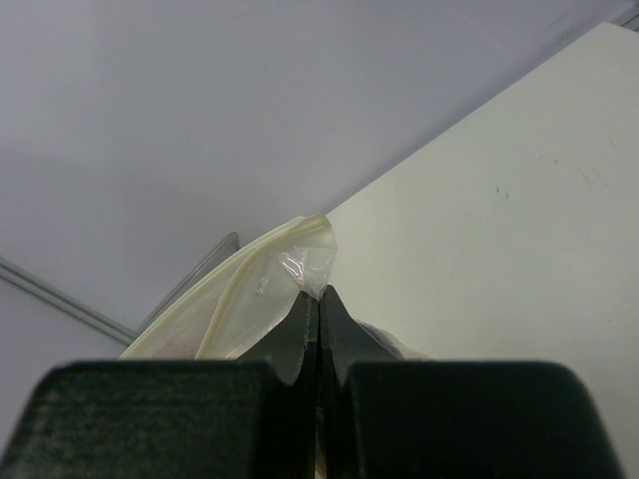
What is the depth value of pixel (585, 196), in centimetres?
roughly 38.0 cm
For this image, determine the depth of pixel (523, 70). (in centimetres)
roughly 58.4 cm
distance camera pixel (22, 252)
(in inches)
roughly 31.9 in
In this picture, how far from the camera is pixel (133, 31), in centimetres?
roughly 54.5 cm
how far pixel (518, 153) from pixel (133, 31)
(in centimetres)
roughly 54.7 cm
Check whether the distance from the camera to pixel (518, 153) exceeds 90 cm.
no
